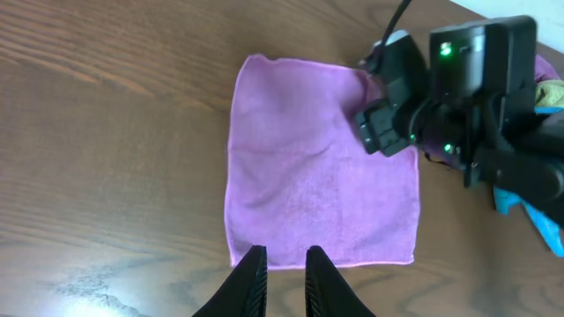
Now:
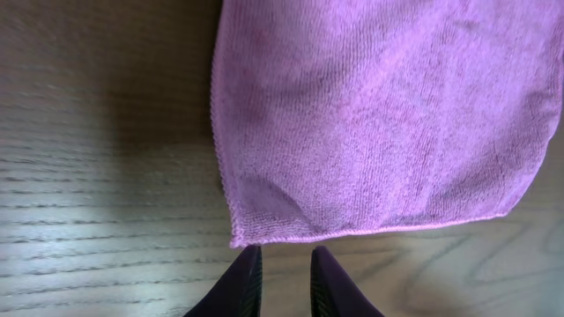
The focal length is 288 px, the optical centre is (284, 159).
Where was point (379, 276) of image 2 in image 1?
hidden
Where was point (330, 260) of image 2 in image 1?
on the gripper
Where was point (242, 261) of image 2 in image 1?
on the gripper
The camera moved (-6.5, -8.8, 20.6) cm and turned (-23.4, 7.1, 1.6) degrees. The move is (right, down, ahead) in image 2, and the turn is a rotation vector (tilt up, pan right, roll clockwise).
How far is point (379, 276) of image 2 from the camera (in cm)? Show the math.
In image 1: hidden, so can't triangulate
Depth by eye: about 21.1 cm
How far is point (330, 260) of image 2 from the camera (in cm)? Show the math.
In image 1: it moves with the camera, so can't triangulate
Depth by eye: about 8.0 cm
